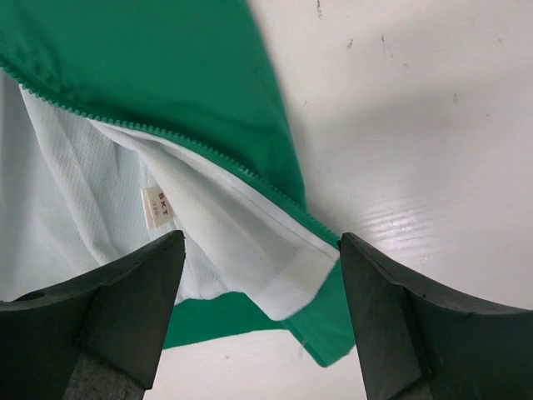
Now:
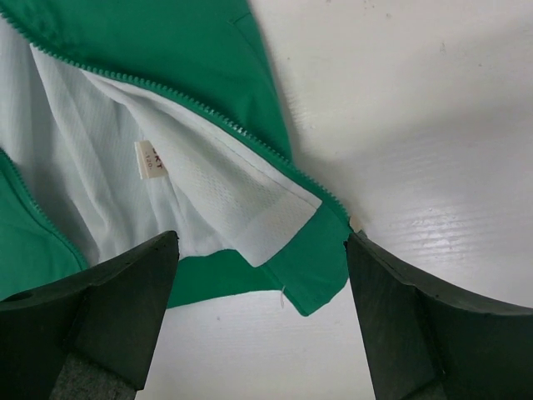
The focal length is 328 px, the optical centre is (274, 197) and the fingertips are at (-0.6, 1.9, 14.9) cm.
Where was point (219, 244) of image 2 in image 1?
[225, 287]
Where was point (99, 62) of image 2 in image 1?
[107, 106]
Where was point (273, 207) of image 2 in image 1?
[294, 262]
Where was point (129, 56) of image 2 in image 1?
[140, 100]
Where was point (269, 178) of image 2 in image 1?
[288, 229]
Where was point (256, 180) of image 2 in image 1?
[274, 231]
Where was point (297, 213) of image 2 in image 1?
[317, 267]
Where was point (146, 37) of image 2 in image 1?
[159, 82]
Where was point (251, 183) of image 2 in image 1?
[269, 235]
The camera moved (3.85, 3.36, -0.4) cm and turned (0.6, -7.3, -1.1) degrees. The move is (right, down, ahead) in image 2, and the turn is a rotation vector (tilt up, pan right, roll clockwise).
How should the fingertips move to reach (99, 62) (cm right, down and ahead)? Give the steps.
In image 1: (107, 106)
Lens distortion: small
Corrected for the turn = (107, 106) rotated by (-0.6, 7.3, 1.1) degrees = (159, 112)
Shift in x = 159 - 99 = 60 px
Pixels from centre = 159 - 274 = -115 px
Depth = (focal length * move right - pixels from centre * move ahead) / shift = (328 * 3.85 - (-115) * (-0.4)) / 60 = (1262.8 - 46) / 60 = 1216.8 / 60 = 20.3 cm
Right of the camera: about -11.0 cm
Down from the camera: about -8.5 cm
From the fingertips = (right, down, depth) - fingertips = (-11.0, -8.5, 20.3) - (-0.6, 1.9, 14.9) = (-10.4, -10.4, 5.4) cm
Between the fingers? no
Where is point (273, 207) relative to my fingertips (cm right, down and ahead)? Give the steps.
In image 1: (294, 262)
Lens distortion: small
Corrected for the turn = (294, 262) rotated by (-0.6, 7.3, 1.1) degrees = (335, 267)
Shift in x = 335 - 273 = 62 px
Pixels from centre = 335 - 274 = 61 px
Depth = (focal length * move right - pixels from centre * move ahead) / shift = (328 * 3.85 - 61 * (-0.4)) / 62 = (1262.8 - (-24.4)) / 62 = 1287.2 / 62 = 20.8 cm
Right of the camera = (x - centre x) * depth / focal length = (273 - 274) * 20.8 / 328 = -0.1 cm
Down from the camera = (y - centre y) * depth / focal length = (207 - 197) * 20.8 / 328 = 0.6 cm
From the fingertips = (right, down, depth) - fingertips = (-0.1, 0.6, 20.8) - (-0.6, 1.9, 14.9) = (0.5, -1.3, 5.9) cm
Between the fingers? no
